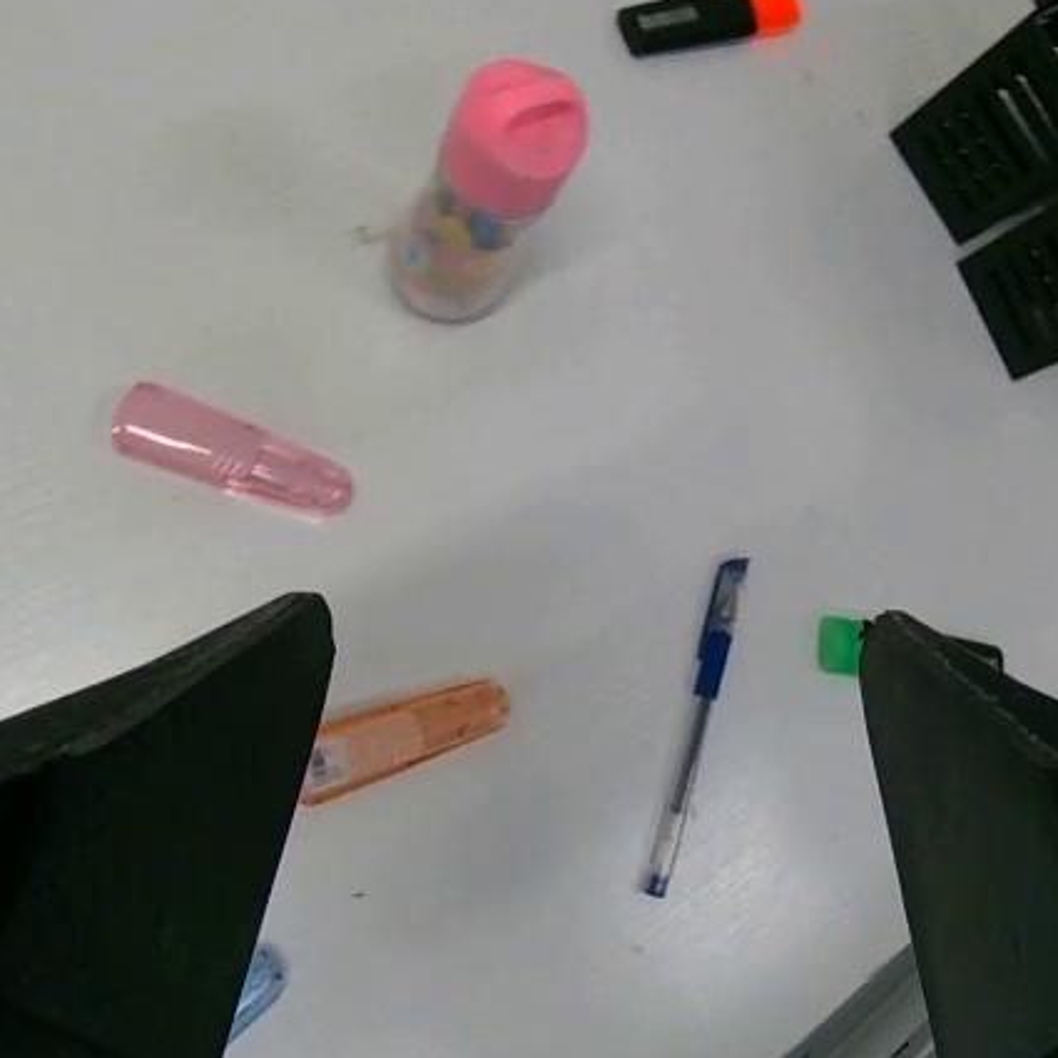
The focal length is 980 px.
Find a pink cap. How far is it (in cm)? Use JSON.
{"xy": [516, 130], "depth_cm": 29.8}
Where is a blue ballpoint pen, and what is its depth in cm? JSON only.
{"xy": [733, 573], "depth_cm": 43.9}
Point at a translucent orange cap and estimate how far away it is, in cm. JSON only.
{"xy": [775, 6], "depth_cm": 50.5}
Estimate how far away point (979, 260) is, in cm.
52.7
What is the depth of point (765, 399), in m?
0.471
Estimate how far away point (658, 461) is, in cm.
44.0
